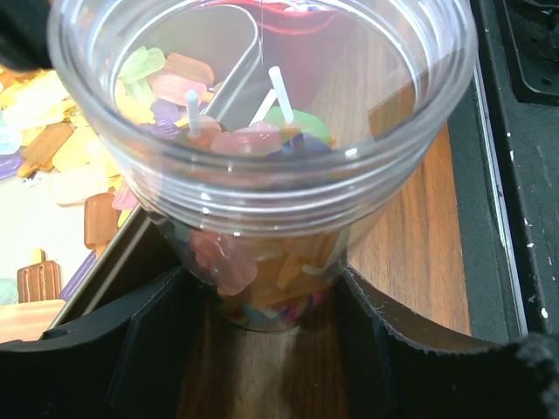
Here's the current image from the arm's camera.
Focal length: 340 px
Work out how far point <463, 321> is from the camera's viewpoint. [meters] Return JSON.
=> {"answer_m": 0.153}
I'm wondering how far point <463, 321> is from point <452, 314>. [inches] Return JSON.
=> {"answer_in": 0.2}
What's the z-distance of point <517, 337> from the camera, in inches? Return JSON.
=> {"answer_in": 6.5}
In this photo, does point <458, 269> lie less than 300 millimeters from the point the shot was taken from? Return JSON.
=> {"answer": true}
